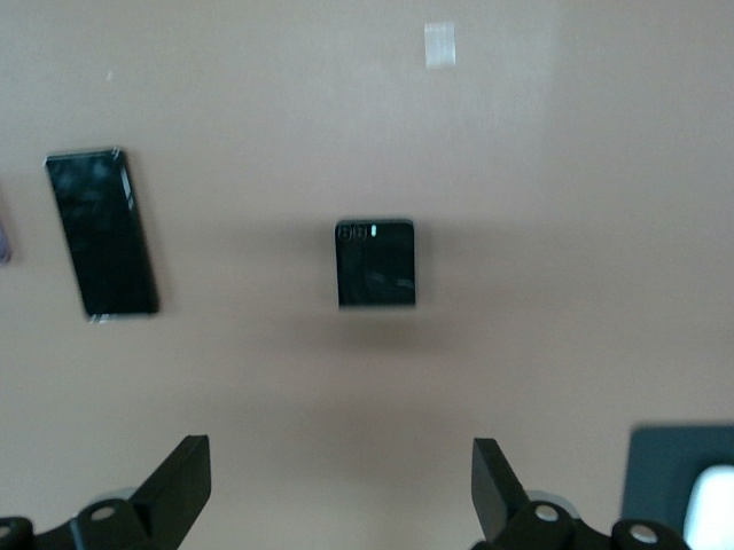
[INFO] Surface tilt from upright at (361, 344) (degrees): 90
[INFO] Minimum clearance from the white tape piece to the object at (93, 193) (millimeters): 272
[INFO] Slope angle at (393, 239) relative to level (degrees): 3
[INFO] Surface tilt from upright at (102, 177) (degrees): 89
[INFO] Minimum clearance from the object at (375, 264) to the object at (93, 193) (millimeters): 179
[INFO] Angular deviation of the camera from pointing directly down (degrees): 16
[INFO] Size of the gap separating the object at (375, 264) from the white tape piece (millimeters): 124
